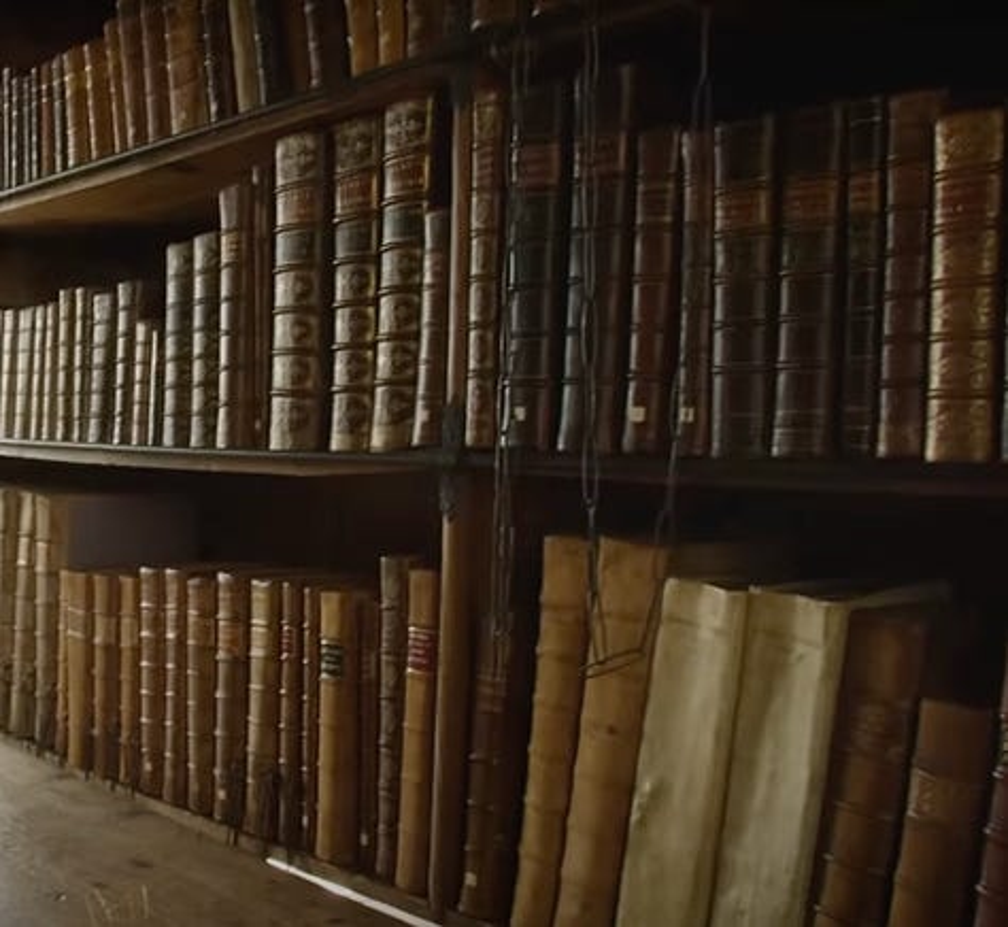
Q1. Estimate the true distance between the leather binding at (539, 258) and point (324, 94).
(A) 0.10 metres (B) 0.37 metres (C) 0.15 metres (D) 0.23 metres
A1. B

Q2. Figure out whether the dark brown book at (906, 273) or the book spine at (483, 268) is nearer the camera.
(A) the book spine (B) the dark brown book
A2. B

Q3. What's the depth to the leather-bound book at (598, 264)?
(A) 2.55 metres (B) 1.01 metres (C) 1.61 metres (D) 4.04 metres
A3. C

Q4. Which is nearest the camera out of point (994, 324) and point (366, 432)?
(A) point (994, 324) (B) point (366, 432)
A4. A

